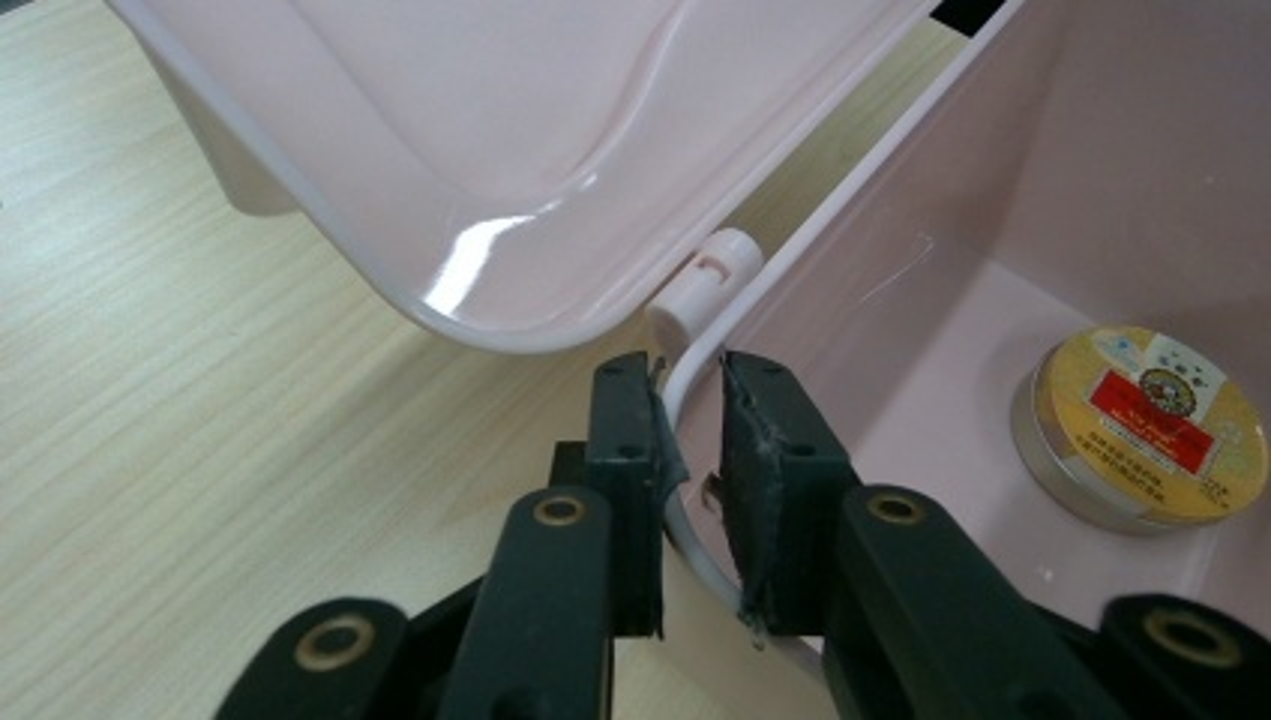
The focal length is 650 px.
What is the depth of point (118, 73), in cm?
29.1
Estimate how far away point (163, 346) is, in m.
0.231
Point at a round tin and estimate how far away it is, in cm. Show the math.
Position in the image: (1140, 442)
Endpoints: (1140, 328), (1140, 532)
Size in pixels = 532 − 328 = 204 px
Actual size ≈ 7.1 cm
Distance = focal length × actual size ÷ size in pixels = 650 × 7.1 ÷ 204 = 22.6 cm
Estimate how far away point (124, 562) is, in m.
0.197
